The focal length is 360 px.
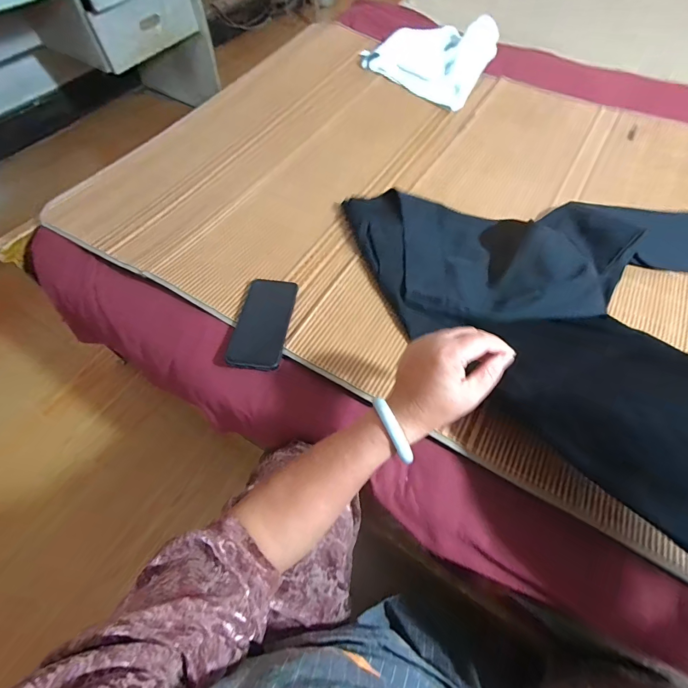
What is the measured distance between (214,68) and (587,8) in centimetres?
131.9

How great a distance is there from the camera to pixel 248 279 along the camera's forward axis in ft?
1.987

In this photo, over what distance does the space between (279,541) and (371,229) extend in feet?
1.631

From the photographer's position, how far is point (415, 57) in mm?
948

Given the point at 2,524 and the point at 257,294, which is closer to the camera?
the point at 257,294

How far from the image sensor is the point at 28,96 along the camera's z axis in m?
1.407

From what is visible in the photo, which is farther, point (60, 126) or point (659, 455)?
point (60, 126)

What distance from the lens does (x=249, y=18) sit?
1862 millimetres

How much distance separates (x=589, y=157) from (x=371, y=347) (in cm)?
69.8

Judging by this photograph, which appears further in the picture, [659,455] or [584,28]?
[584,28]

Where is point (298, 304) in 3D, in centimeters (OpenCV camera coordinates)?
(-7.2, -6.3, 57.2)

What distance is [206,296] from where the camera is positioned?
0.580m

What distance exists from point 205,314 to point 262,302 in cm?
9.4

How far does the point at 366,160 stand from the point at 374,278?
322 mm

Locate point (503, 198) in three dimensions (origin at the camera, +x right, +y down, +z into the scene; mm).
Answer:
(324, -296, 733)

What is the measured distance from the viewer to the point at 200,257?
62.7 centimetres

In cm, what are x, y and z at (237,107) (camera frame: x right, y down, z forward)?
(-26.9, -59.9, 91.1)

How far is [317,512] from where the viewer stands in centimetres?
35.6

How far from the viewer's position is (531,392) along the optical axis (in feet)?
1.339

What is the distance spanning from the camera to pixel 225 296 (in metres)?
0.586

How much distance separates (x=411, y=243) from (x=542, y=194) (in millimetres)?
334

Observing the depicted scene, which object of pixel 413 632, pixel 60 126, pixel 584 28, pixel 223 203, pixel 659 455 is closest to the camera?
pixel 659 455

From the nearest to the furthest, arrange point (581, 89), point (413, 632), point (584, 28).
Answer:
point (413, 632)
point (581, 89)
point (584, 28)
